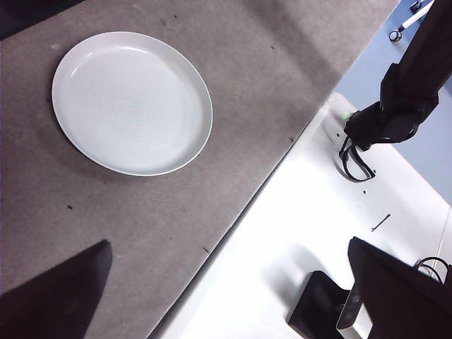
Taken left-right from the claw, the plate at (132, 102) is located 4.8 inches to the left.
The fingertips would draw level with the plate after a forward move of 11.6 inches.
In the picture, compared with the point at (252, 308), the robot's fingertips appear higher.
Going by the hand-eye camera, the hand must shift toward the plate up.
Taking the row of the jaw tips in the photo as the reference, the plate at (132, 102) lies above it.
